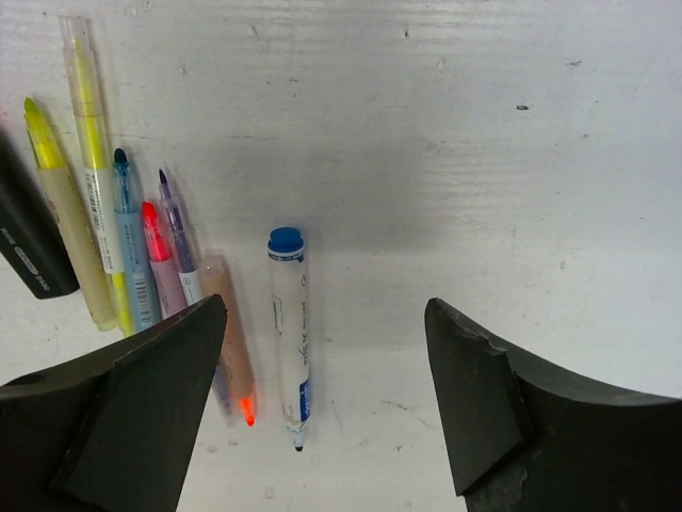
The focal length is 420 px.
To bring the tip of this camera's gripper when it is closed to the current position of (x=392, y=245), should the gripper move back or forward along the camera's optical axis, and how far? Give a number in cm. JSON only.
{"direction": "forward", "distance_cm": 3.6}

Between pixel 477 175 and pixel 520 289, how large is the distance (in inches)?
2.40

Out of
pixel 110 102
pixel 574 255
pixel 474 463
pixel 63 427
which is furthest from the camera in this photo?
pixel 574 255

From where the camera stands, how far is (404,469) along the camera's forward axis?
0.851ft

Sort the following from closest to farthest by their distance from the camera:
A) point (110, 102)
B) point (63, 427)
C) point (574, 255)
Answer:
point (63, 427) → point (110, 102) → point (574, 255)

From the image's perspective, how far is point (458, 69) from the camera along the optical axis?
0.15 metres

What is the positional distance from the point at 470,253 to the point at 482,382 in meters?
0.10

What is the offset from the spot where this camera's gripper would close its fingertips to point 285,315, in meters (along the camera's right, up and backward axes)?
(-0.020, -0.008, -0.044)

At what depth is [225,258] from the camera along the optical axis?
192 mm

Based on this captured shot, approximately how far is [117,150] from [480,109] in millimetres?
142

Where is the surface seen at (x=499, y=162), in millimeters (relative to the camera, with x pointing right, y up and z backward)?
(63, 40, -167)

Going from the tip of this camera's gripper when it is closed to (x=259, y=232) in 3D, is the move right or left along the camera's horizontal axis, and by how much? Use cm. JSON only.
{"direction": "left", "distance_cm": 3.0}

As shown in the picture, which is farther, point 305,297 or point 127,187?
point 305,297

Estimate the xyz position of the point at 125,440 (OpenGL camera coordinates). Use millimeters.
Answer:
(-44, -36, -84)

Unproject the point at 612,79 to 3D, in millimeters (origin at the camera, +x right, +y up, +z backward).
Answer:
(99, 67, -151)

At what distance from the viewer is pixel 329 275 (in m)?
0.19

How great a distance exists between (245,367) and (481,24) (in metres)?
0.19

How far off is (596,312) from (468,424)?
13.3 cm

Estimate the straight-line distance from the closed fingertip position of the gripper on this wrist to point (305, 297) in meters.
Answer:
0.05

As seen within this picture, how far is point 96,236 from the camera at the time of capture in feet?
0.61

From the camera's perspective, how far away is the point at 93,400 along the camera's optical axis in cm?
7.3

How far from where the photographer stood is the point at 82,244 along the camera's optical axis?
18.2cm

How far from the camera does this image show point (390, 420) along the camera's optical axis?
239 mm

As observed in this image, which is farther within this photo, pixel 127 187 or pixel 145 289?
pixel 145 289

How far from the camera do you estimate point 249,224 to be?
0.18 m

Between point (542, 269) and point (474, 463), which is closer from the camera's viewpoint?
point (474, 463)

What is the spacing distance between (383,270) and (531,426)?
0.12 metres
